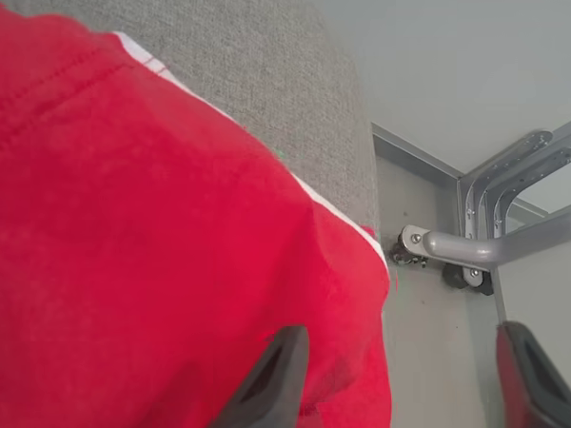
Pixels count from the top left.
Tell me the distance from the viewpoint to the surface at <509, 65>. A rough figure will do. Looks like 23 in.
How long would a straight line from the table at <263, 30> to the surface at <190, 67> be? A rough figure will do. Just about 2 in.
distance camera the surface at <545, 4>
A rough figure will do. Roughly 20 in from the viewpoint.
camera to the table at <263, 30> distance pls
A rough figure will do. It's about 11 in away.
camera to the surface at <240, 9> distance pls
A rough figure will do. 11 in.
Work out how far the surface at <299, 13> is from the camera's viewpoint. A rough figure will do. The surface at <299, 13> sits about 12 in away.
